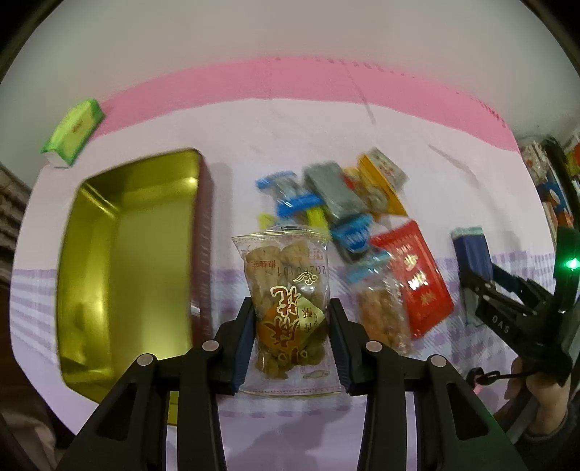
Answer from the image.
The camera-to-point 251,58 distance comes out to 30.3 centimeters.
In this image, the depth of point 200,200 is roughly 17.5 centimeters.
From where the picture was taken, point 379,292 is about 16.9 centimeters away.
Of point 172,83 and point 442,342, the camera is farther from point 172,83.
